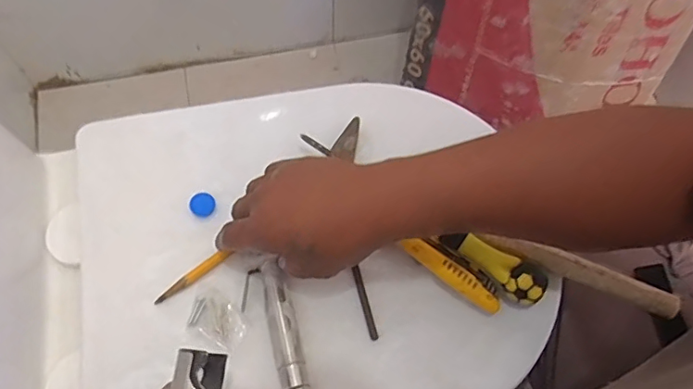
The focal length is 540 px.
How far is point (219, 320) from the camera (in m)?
0.428
